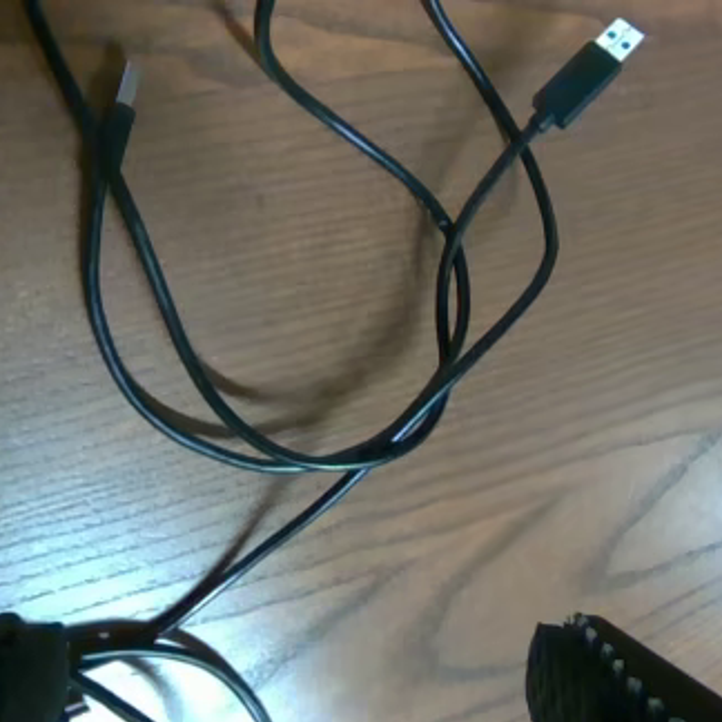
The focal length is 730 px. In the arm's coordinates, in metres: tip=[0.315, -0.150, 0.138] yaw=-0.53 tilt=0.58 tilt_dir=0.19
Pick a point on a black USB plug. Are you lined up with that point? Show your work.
Black USB plug: at (576, 85)
Going straight down, the gripper lands at: (90, 468)
Error right in the image ≈ 0.152 m
Error up in the image ≈ 0.128 m
Image right, in the arm's axes = (cos(yaw), sin(yaw)) = (cos(-0.53), sin(-0.53)) = (0.863, -0.506)
Image up, in the arm's axes = (-sin(yaw), cos(yaw)) = (0.506, 0.863)
Move = error right * image right + error up * image up = 0.152 * (0.863, -0.506) + 0.128 * (0.506, 0.863) = (0.196, 0.034) m
Target = tip + move = (0.315, -0.150) + (0.196, 0.034) = (0.511, -0.116) m
Length of the move = sqrt(0.196^2 + 0.034^2) = 0.199 m
Lined up (within 0.02 m)? 0.199 >= 0.02, so no
